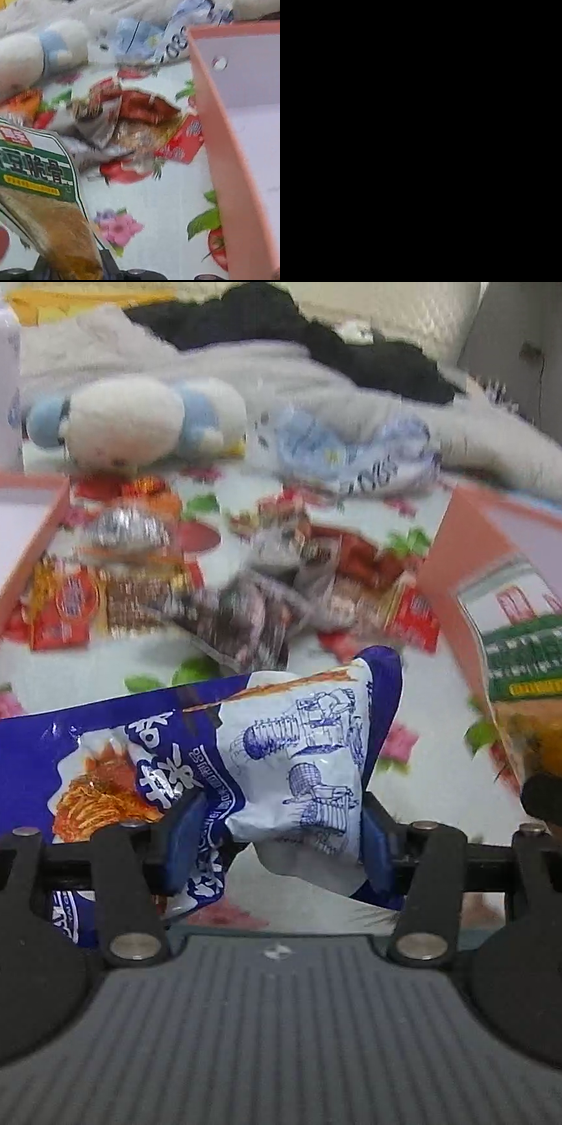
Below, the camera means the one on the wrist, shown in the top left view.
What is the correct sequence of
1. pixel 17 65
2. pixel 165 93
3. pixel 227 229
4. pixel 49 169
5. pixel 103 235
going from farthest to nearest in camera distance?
pixel 17 65 → pixel 165 93 → pixel 103 235 → pixel 227 229 → pixel 49 169

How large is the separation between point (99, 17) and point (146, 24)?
0.097m

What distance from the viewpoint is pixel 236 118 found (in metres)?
0.412

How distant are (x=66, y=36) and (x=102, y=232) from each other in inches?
16.60

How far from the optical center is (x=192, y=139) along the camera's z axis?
39.2 cm

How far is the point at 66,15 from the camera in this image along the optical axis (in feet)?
2.236

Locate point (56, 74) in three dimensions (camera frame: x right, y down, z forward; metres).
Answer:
(-0.163, -0.134, 0.630)

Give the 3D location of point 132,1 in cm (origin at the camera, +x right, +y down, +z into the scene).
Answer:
(-0.4, -32.4, 71.3)

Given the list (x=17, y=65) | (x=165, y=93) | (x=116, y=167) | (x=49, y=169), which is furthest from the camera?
(x=17, y=65)

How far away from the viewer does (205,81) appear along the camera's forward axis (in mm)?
272

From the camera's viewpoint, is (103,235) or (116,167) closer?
(103,235)

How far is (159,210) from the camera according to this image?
0.994 feet

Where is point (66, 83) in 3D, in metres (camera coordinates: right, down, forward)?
(-0.133, -0.106, 0.586)

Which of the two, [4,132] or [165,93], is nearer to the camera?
[4,132]

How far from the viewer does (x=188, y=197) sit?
0.311 metres

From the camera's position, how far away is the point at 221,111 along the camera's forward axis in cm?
20.9

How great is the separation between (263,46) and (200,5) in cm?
22.5

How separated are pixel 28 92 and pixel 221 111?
42.2 cm

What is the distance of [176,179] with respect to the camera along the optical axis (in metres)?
0.337

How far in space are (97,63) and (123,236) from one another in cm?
39.6

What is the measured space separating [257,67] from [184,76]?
151 millimetres

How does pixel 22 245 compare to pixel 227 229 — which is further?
pixel 22 245

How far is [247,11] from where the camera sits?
685 millimetres
